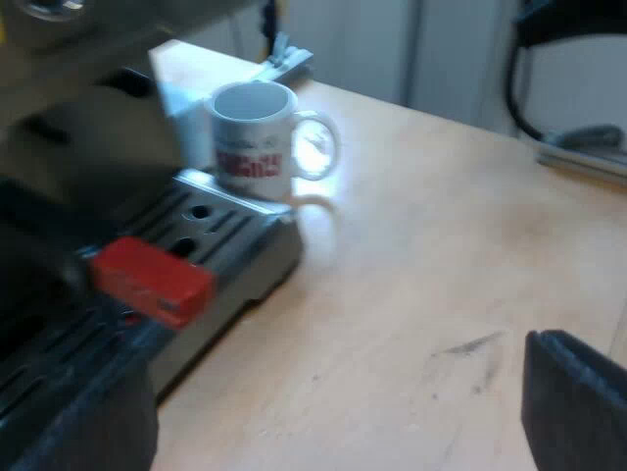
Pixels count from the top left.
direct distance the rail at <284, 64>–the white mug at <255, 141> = 27 cm
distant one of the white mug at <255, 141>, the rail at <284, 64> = The rail
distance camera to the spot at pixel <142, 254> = 24 cm
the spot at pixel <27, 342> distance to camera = 38 cm
